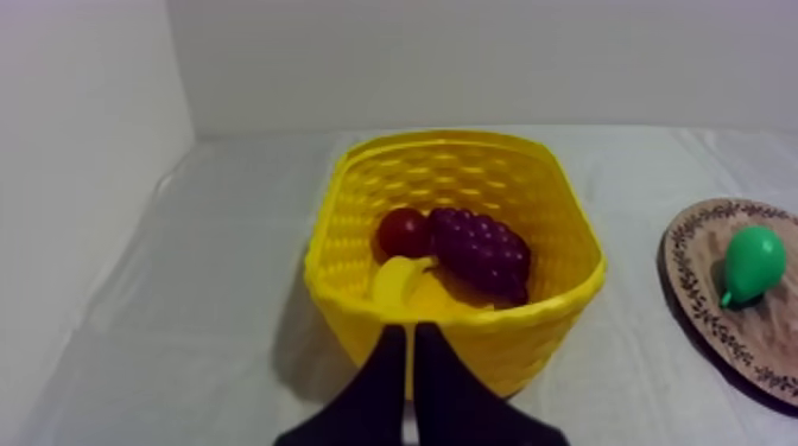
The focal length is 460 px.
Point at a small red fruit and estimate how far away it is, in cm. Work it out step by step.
Position in the image: (401, 231)
Opposite edges: (376, 233), (427, 231)
Size in the image = √((427 - 376)² + (233 - 231)²) = 51 px
True size ≈ 4.6 cm
Depth = focal length · true size / size in the image = 460 · 4.6 / 51 = 41.5 cm
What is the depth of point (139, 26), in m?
0.51
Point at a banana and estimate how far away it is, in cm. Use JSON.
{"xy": [404, 285], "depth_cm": 37.2}
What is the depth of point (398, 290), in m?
0.37
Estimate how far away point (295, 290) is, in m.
0.42
